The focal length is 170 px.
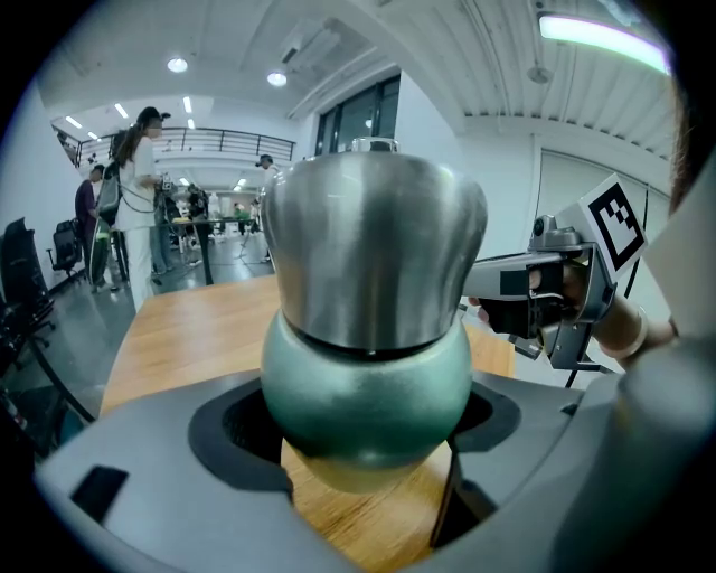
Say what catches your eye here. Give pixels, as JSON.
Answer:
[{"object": "steel lid", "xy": [375, 241]}]

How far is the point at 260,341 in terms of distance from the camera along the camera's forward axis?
0.779 ft
